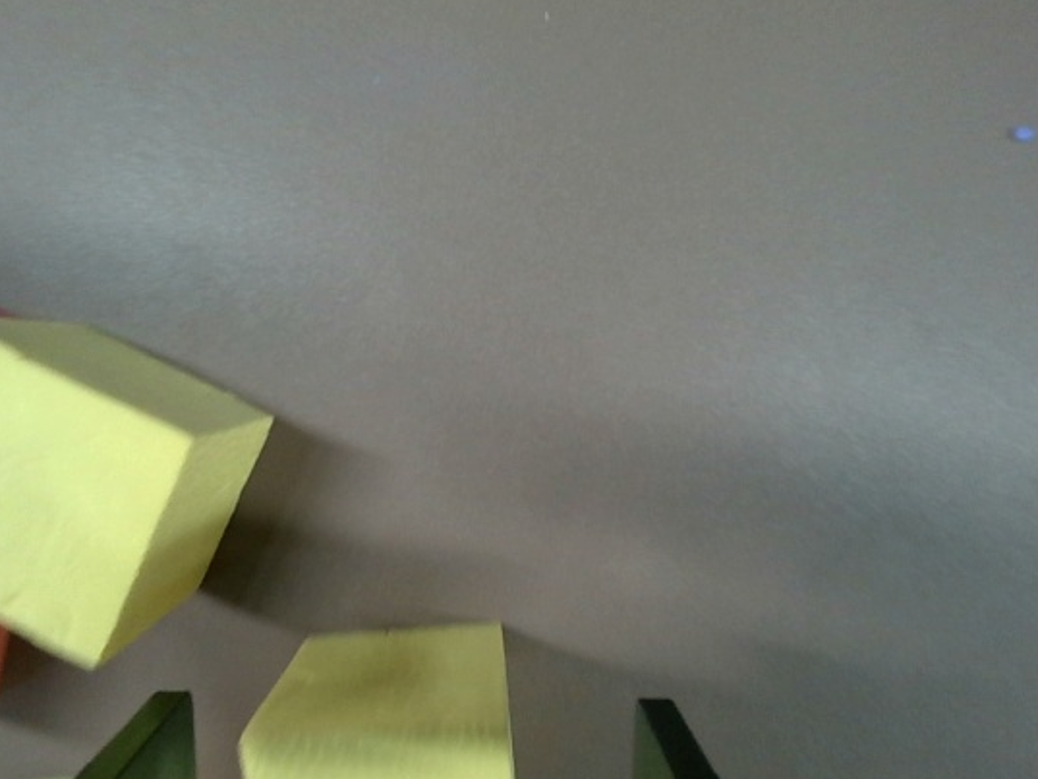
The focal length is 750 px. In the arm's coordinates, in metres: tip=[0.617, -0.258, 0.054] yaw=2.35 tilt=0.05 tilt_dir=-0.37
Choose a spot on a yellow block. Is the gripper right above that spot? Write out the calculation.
Yellow block: at (389, 774)
Spot straight below the gripper: (415, 736)
Offset right in the picture: about -0.005 m
Offset up in the picture: about -0.008 m
Picture right, in the arm's axes = (cos(yaw), sin(yaw)) = (cos(2.35), sin(2.35)) = (-0.703, 0.711)
Picture up, in the arm's axes = (-sin(yaw), cos(yaw)) = (-0.711, -0.703)
Move = offset right * picture right + offset up * picture up = -0.005 * (-0.703, 0.711) + (-0.008) * (-0.711, -0.703) = (0.009, 0.002) m
Target = tip + move = (0.617, -0.258) + (0.009, 0.002) = (0.626, -0.256) m
Distance to move = sqrt(0.009^2 + 0.002^2) = 0.009 m
Lined up (within 0.02 m)? 0.009 < 0.02, so yes
